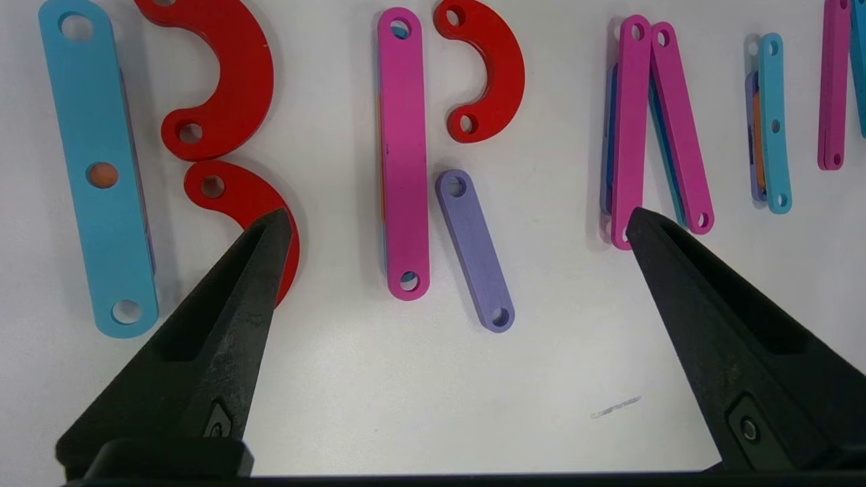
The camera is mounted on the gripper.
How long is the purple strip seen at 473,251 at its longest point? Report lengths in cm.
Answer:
Approximately 8.8 centimetres.
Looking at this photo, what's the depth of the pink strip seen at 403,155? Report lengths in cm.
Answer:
Approximately 19.7 centimetres.
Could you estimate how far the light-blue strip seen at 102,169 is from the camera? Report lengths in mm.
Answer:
Approximately 157 millimetres.
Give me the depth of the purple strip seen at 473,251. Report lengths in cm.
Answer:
Approximately 21.8 centimetres.
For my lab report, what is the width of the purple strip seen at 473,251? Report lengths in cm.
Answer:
Approximately 2.0 centimetres.
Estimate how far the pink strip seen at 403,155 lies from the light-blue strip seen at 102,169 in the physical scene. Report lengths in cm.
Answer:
Approximately 11.5 centimetres.
